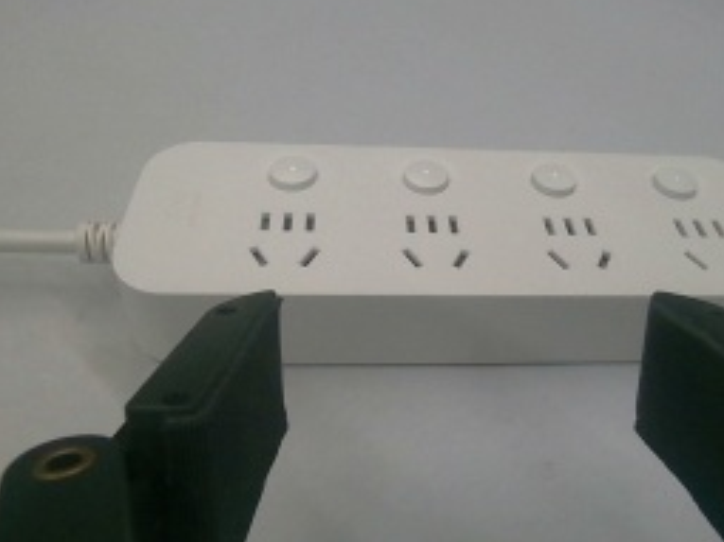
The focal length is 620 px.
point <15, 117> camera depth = 26.3 cm
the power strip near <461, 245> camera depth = 17.5 cm
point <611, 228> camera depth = 18.3 cm
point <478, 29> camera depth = 34.4 cm
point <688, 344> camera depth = 8.4 cm
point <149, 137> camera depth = 25.7 cm
